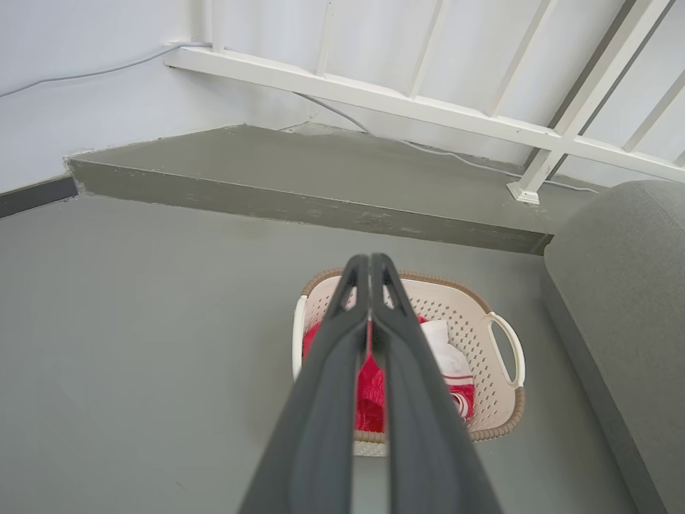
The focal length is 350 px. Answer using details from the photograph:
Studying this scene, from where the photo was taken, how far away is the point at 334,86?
2.240 ft

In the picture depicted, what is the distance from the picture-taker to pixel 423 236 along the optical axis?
808mm

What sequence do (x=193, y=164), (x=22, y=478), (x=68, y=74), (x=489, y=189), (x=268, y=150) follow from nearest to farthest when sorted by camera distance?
(x=22, y=478) < (x=68, y=74) < (x=193, y=164) < (x=268, y=150) < (x=489, y=189)

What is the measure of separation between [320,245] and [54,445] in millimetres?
500

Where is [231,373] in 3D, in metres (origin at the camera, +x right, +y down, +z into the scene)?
(-0.162, 0.170, 0.520)

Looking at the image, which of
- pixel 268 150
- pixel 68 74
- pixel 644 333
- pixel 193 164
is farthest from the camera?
pixel 268 150

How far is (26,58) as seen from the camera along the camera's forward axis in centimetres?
49.1

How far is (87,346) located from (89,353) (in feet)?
0.041

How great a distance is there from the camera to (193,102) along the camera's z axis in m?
0.730

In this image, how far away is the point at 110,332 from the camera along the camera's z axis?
522 millimetres

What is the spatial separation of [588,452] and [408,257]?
458 mm

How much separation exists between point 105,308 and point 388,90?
65.3 centimetres

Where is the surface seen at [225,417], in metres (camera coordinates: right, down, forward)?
(-0.158, 0.217, 0.480)

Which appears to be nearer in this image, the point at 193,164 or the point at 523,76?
the point at 193,164

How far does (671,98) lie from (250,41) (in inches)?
38.04

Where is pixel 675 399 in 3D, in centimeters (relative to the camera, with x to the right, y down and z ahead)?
(41.7, 18.0, 40.8)

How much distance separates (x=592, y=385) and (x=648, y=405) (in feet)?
0.372

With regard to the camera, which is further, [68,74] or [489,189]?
[489,189]

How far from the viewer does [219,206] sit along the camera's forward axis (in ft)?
2.368

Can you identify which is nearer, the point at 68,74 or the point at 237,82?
the point at 68,74

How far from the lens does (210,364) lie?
20.58 inches

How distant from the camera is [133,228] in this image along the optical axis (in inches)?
25.84

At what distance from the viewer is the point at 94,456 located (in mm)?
421
